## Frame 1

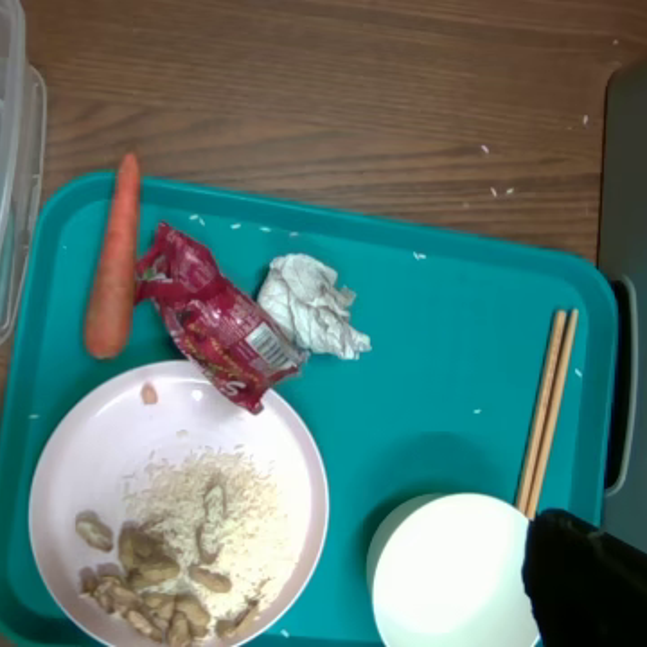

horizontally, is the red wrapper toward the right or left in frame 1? Left.
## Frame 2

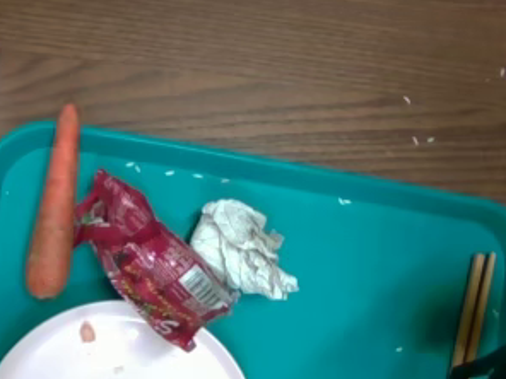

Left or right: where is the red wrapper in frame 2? Left.
